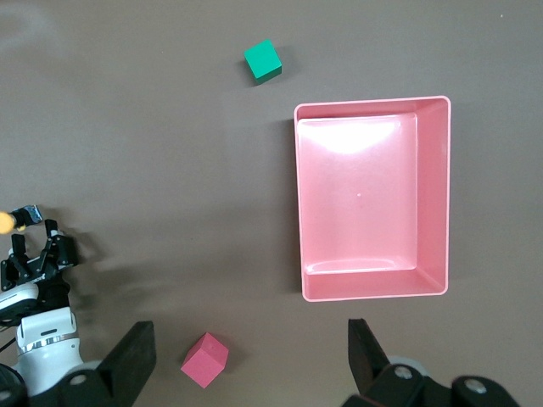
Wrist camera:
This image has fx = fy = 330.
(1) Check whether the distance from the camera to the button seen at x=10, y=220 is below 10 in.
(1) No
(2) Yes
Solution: (1) No
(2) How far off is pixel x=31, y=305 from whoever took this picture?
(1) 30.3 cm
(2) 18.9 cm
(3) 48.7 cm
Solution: (3) 48.7 cm
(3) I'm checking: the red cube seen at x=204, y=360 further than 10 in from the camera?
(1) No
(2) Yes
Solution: (2) Yes
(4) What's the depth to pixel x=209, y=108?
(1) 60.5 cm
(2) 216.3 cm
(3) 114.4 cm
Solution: (1) 60.5 cm
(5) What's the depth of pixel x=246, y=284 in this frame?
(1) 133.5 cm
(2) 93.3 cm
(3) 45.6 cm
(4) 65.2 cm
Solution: (4) 65.2 cm
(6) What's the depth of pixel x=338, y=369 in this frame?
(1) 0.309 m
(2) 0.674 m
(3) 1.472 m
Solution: (2) 0.674 m
